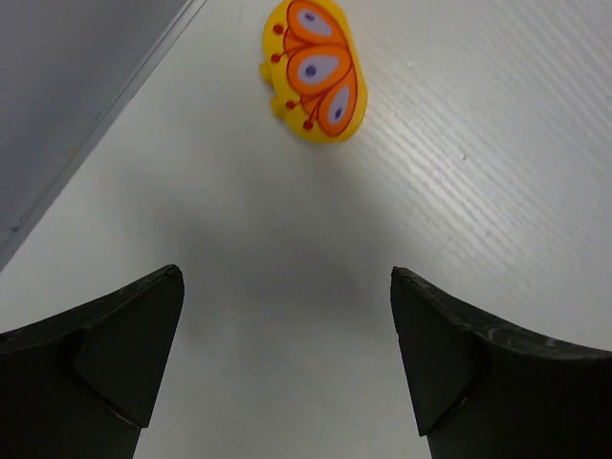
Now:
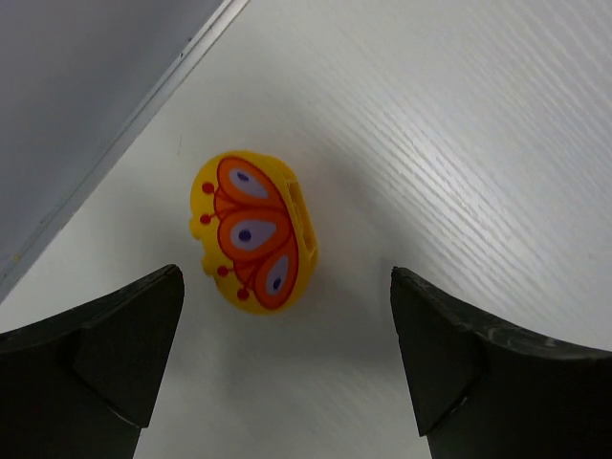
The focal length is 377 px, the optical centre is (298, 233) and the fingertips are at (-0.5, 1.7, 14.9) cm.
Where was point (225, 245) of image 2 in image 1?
[293, 80]
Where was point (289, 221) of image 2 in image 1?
[349, 55]
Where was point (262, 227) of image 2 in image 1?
[326, 61]
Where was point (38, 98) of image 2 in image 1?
out of view
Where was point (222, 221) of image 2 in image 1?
[290, 58]
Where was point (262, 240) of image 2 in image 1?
[326, 74]
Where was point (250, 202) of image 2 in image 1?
[315, 39]
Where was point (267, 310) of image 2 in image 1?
[329, 138]
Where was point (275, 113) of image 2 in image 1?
out of view
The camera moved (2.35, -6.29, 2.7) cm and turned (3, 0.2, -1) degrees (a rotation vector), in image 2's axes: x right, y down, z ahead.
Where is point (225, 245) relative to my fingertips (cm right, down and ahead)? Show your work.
Same point in image 1: (293, 80)
Lens distortion: small
Corrected for the turn = (293, 80) rotated by (-3, -0.2, 1) degrees = (294, 102)
Shift in y = 102 − 245 = -143 px
Pixels from centre = 102 − 233 = -131 px
Depth = (focal length × move down − pixels from centre × move ahead) / shift = (377 × (-6.29) − (-131) × 2.7) / (-143) = (-2371.33 − (-353.7)) / (-143) = -2017.63 / (-143) = 14.1 cm
Right of the camera = (x − centre x) × depth / focal length = (225 − 298) × 14.1 / 377 = -2.7 cm
Down from the camera = (y − centre y) × depth / focal length = (245 − 233) × 14.1 / 377 = 0.4 cm
Offset = (right, down, depth) − fingertips = (-2.7, 0.4, 14.1) − (-0.5, 1.7, 14.9) = (-2.2, -1.3, -0.8) cm
Between the fingers? maybe
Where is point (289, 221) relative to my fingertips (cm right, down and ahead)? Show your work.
Same point in image 1: (349, 55)
Lens distortion: small
Corrected for the turn = (349, 55) rotated by (-3, -0.2, 1) degrees = (349, 80)
Shift in y = 80 − 221 = -141 px
Pixels from centre = 80 − 233 = -153 px
Depth = (focal length × move down − pixels from centre × move ahead) / shift = (377 × (-6.29) − (-153) × 2.7) / (-141) = (-2371.33 − (-413.1)) / (-141) = -1958.23 / (-141) = 13.9 cm
Right of the camera = (x − centre x) × depth / focal length = (289 − 298) × 13.9 / 377 = -0.3 cm
Down from the camera = (y − centre y) × depth / focal length = (221 − 233) × 13.9 / 377 = -0.4 cm
Offset = (right, down, depth) − fingertips = (-0.3, -0.4, 13.9) − (-0.5, 1.7, 14.9) = (0.2, -2.1, -1.0) cm
Between the fingers? no
